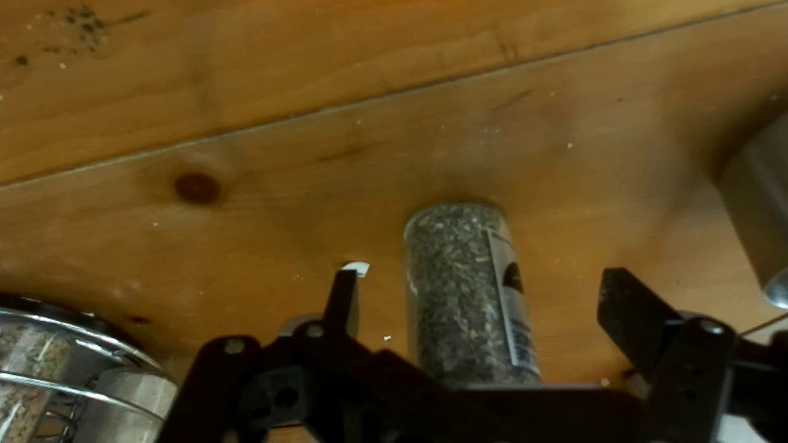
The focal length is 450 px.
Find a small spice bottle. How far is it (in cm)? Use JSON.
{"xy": [471, 343], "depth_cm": 13.9}
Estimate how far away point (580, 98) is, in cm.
13.7
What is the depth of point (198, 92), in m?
0.133
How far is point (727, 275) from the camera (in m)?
0.221
